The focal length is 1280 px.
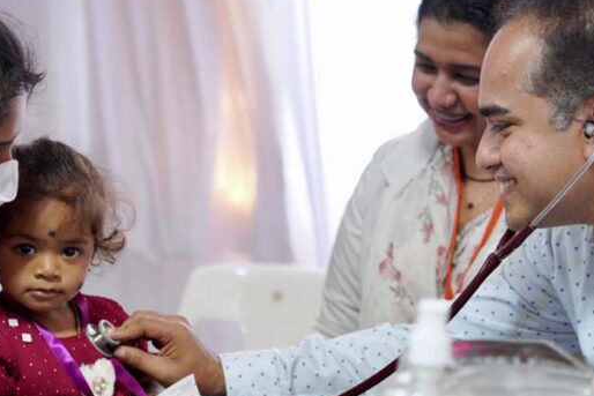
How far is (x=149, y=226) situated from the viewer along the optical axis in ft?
12.1

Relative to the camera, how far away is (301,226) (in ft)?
11.5

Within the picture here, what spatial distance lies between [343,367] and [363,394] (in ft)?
0.20

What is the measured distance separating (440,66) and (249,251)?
116 centimetres

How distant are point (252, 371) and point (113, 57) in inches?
72.3

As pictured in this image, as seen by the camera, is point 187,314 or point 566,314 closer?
point 566,314

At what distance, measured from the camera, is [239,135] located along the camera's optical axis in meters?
3.58

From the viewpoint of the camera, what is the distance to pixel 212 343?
3.23 meters

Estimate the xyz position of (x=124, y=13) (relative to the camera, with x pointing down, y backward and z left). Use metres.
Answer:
(-0.53, -3.68, 0.49)

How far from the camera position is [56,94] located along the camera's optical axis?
147 inches

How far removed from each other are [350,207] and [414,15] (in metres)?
0.67

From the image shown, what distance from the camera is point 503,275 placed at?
6.95ft

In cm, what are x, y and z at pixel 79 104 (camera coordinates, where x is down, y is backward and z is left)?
(-27, -371, 63)

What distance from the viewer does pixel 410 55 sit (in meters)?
3.33

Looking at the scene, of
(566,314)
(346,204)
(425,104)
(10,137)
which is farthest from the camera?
(346,204)

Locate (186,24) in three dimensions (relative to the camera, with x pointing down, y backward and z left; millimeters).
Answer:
(-484, -3597, 309)

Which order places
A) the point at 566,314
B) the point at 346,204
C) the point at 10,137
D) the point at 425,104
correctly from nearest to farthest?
the point at 10,137, the point at 566,314, the point at 425,104, the point at 346,204

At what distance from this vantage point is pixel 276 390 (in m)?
2.04

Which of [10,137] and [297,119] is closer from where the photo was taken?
[10,137]

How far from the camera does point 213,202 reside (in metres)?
3.61

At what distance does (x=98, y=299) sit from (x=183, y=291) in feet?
5.33

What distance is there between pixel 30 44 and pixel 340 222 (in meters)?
1.36

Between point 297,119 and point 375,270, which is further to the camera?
point 297,119
